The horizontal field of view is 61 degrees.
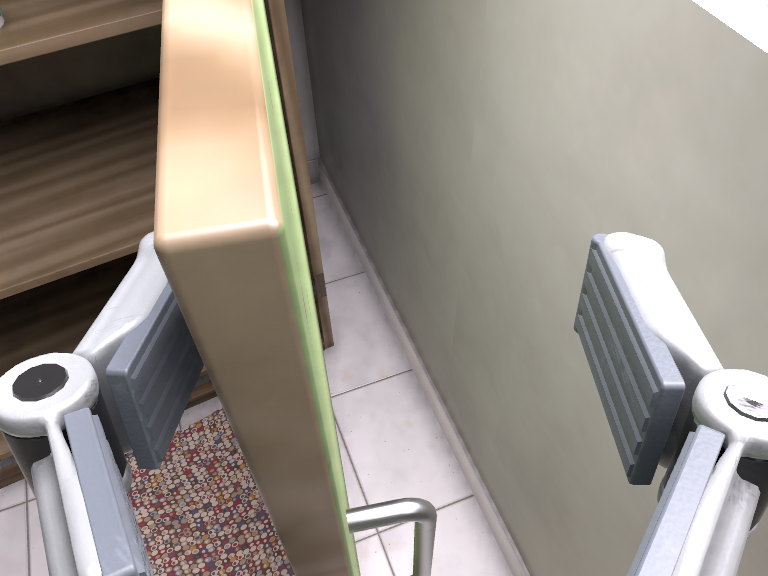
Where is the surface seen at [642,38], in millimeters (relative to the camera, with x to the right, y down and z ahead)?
(178, -172, 451)

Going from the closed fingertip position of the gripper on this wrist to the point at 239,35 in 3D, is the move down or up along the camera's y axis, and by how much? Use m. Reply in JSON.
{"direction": "up", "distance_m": 0.043}

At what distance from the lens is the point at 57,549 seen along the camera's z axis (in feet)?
0.277

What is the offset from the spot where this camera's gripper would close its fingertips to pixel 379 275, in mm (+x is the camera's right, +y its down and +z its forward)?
(-13, -30, 1340)

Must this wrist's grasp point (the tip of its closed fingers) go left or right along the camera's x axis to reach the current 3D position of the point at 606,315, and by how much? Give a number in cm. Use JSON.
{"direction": "right", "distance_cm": 3.9}

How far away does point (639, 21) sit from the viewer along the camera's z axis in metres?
0.449

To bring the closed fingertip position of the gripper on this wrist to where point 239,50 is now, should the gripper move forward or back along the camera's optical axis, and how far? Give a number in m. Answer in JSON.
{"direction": "back", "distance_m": 0.033}

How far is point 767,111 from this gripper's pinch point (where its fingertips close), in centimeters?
33.5

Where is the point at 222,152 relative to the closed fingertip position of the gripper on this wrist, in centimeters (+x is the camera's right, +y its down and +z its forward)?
(-2.4, -2.0, -4.9)

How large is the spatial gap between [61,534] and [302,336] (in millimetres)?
41

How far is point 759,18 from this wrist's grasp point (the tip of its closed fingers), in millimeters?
367

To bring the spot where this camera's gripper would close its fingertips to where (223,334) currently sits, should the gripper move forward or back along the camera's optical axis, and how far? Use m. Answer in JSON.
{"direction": "back", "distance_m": 0.045}

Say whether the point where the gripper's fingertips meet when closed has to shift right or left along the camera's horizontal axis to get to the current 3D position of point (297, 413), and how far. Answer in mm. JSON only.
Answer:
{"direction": "left", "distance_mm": 18}

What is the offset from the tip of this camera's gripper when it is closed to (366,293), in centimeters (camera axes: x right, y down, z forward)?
(-4.4, 1.1, 141.0)

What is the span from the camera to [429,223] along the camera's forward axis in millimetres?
1022

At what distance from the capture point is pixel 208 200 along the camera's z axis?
3.21 inches

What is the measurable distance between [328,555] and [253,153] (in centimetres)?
12.1

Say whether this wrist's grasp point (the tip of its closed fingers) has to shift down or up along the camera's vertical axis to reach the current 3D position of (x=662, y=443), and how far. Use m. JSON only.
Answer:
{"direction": "down", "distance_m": 0.023}

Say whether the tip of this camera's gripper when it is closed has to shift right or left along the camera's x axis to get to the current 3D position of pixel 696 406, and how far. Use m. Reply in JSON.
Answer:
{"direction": "right", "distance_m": 0.043}
